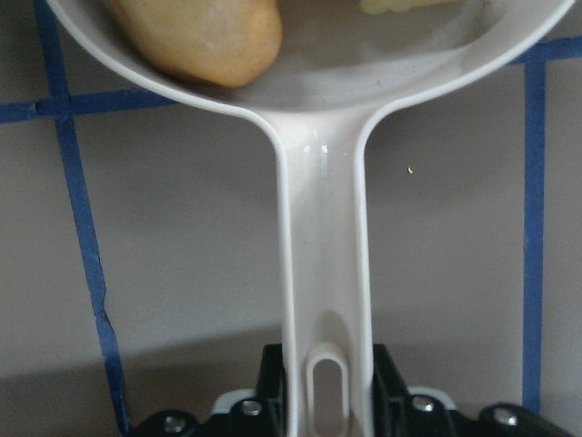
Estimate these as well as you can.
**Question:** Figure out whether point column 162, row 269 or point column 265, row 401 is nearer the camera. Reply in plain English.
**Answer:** Point column 265, row 401 is in front.

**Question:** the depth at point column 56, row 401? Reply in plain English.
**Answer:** 24.9 centimeters.

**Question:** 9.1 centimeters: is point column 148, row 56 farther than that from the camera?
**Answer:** Yes.

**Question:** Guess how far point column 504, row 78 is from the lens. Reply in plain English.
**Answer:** 20.6 centimeters, roughly.

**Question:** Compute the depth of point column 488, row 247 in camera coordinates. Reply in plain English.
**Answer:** 22.2 centimeters, roughly.

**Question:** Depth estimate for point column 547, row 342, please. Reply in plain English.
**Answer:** I'd say 23.1 centimeters.

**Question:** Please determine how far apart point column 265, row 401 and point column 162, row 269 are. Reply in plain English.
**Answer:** Just about 13.4 centimeters.

